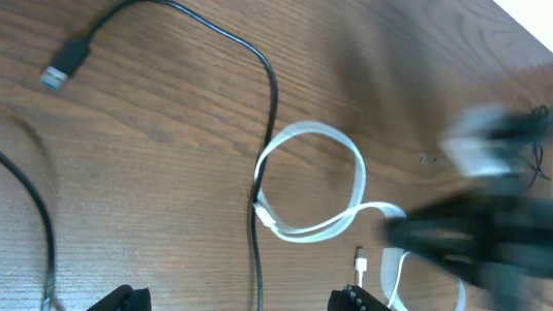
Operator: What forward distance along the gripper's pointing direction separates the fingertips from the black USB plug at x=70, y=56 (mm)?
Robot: 188 mm.
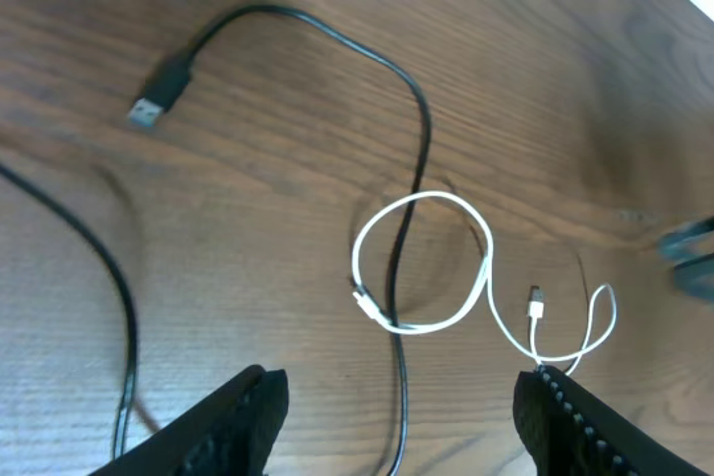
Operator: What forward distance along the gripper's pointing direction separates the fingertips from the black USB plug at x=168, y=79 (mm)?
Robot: 185 mm.
